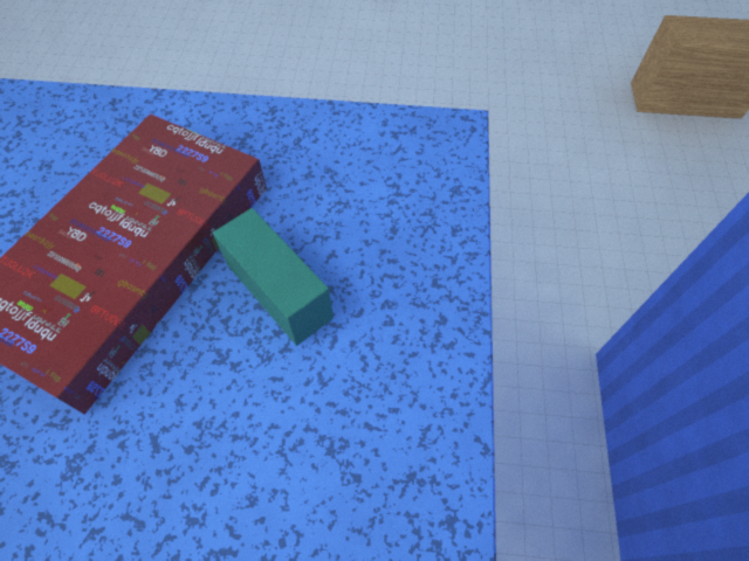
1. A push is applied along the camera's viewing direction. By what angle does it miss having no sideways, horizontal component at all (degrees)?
30
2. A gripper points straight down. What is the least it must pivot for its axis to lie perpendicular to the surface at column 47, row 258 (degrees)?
0
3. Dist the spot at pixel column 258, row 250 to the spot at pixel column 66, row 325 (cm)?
14.7
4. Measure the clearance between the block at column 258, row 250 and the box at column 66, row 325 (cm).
1.8
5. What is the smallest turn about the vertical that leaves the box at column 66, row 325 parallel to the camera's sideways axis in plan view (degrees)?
62
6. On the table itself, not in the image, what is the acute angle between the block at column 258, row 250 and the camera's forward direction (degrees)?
41
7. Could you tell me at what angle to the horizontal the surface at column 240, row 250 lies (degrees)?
1
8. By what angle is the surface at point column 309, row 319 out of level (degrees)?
90
